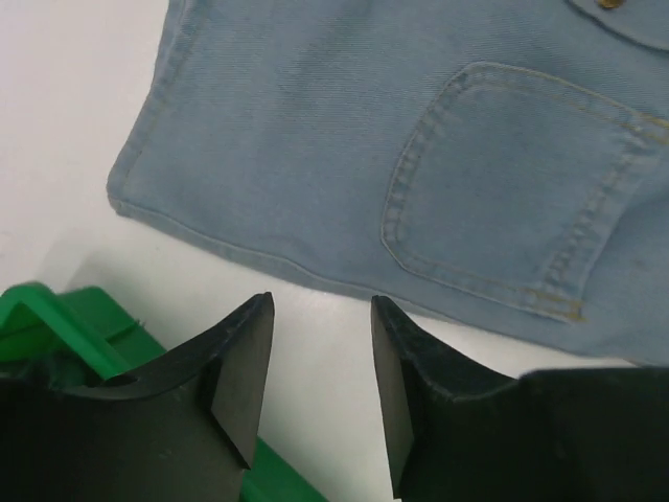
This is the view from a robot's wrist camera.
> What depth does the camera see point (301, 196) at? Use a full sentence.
Along the camera's viewing axis, point (301, 196) is 10.6 in out.
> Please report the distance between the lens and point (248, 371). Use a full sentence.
Looking through the camera, point (248, 371) is about 4.0 in away.
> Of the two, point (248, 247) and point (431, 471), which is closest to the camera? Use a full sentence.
Of the two, point (248, 247) and point (431, 471), the one nearest the camera is point (431, 471).
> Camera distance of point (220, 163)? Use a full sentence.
Point (220, 163) has a depth from the camera of 11.0 in.
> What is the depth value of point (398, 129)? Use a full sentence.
The distance from the camera to point (398, 129) is 9.9 in.
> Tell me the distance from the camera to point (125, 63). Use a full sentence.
Point (125, 63) sits 11.2 in from the camera.
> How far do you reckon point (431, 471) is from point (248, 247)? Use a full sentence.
The distance separating point (431, 471) and point (248, 247) is roughly 9.4 in.
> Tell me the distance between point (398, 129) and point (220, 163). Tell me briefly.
Straight-line distance, point (398, 129) to point (220, 163): 4.8 in.
